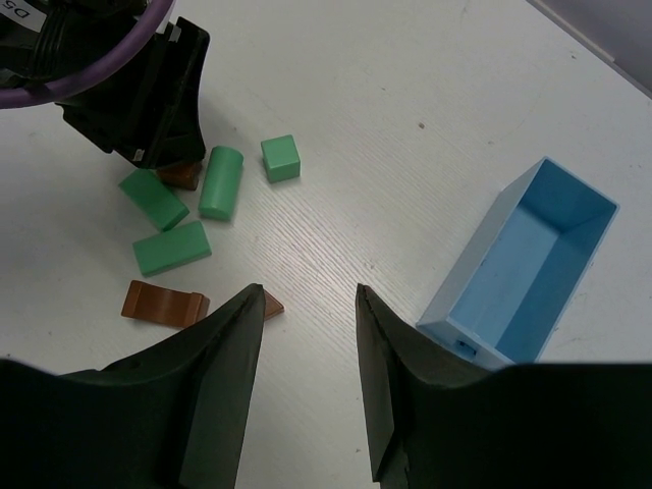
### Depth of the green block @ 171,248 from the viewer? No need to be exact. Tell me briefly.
Close to 34 cm.

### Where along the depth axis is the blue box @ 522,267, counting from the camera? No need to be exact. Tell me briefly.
About 38 cm.

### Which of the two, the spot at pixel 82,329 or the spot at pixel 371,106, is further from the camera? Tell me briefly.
The spot at pixel 371,106, I'd say.

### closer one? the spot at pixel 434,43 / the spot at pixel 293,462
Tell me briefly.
The spot at pixel 293,462.

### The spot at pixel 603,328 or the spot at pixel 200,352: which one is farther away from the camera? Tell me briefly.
Looks like the spot at pixel 603,328.

